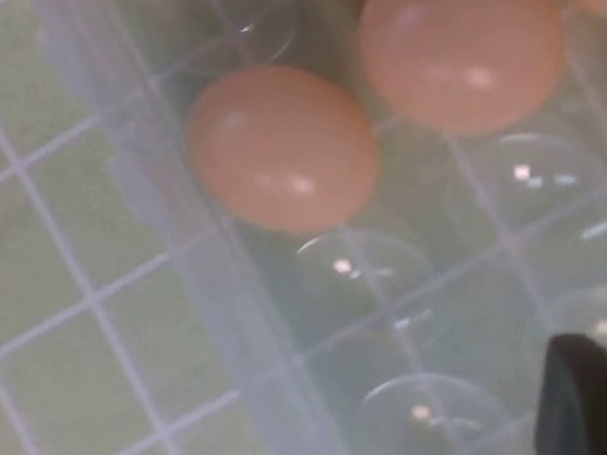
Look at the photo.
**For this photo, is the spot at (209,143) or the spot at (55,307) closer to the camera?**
spot at (209,143)

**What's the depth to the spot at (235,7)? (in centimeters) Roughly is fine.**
24

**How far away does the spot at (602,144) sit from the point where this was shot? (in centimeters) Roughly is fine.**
23

